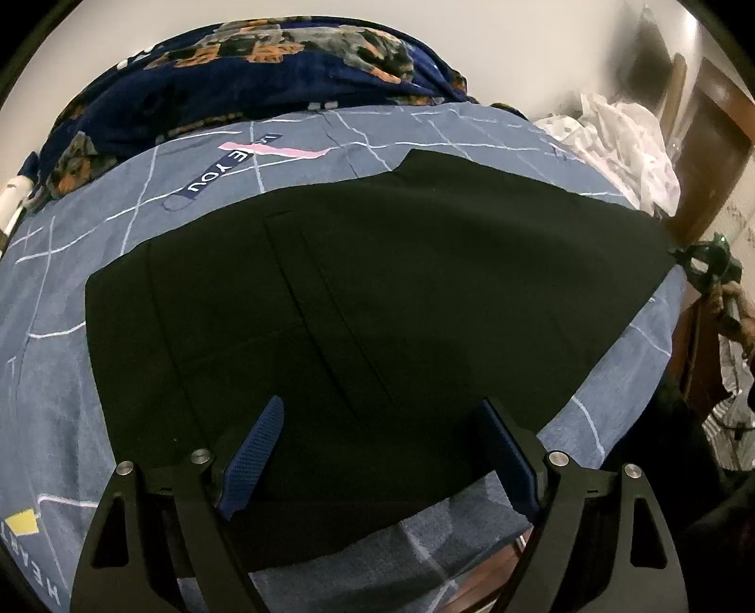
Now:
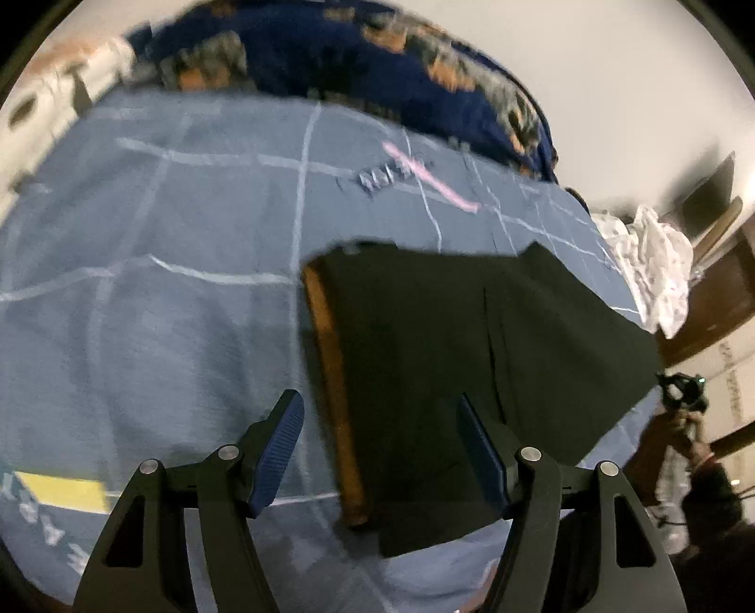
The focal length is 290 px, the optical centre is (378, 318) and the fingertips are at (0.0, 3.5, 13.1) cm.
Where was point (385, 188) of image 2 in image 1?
[212, 182]
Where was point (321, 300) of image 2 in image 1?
[90, 313]
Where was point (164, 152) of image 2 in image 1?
[46, 252]
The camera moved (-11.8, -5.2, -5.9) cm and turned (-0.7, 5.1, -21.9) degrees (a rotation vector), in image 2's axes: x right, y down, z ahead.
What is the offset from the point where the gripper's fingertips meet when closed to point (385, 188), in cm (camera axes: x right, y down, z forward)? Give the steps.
Same point in image 1: (212, 182)
Lens distortion: too large to triangulate
Depth by eye ≈ 25.3 cm
Right of the camera ≈ 0.7 cm
Down from the camera ≈ -12.2 cm
From the fingertips = (right, down, depth) - fingertips = (0.7, -12.2, 25.3) - (0.0, 3.5, 13.1) = (0.7, -15.7, 12.2) cm
Between the fingers? no
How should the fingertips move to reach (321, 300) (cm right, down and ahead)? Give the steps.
Same point in image 1: (90, 313)
Lens distortion: too large to triangulate
Depth by eye ≈ 14.0 cm
Right of the camera = (x - centre x) * depth / focal length = (321 - 378) * 14.0 / 290 = -2.8 cm
Down from the camera = (y - centre y) * depth / focal length = (300 - 318) * 14.0 / 290 = -0.9 cm
From the fingertips = (right, down, depth) - fingertips = (-2.8, -0.9, 14.0) - (0.0, 3.5, 13.1) = (-2.8, -4.4, 0.9) cm
Between the fingers? no
